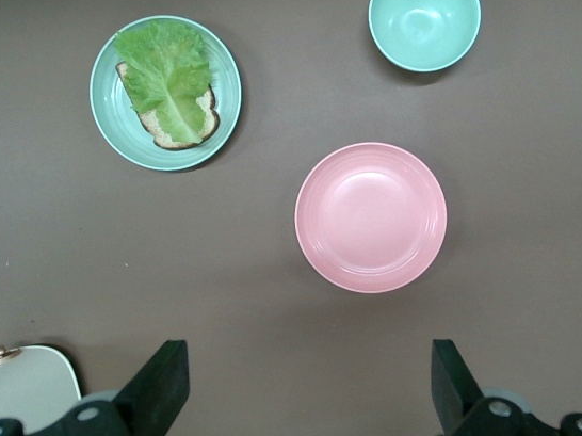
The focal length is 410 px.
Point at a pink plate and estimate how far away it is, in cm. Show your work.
Position in the image: (370, 205)
Edges: (295, 218), (447, 218)
Size in pixels = 447 - 295 = 152 px
Real size ≈ 19.8 cm
Depth = focal length × real size / size in pixels = 410 × 19.8 / 152 = 53.4 cm
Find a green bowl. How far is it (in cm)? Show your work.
Position in the image: (424, 4)
Edges: (369, 14), (480, 14)
Size in pixels = 480 - 369 = 111 px
Real size ≈ 13.4 cm
Depth = focal length × real size / size in pixels = 410 × 13.4 / 111 = 49.5 cm
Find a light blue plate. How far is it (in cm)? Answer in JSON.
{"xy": [122, 129], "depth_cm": 54.8}
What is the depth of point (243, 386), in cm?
58.5
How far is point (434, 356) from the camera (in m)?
0.143
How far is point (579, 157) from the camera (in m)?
0.554
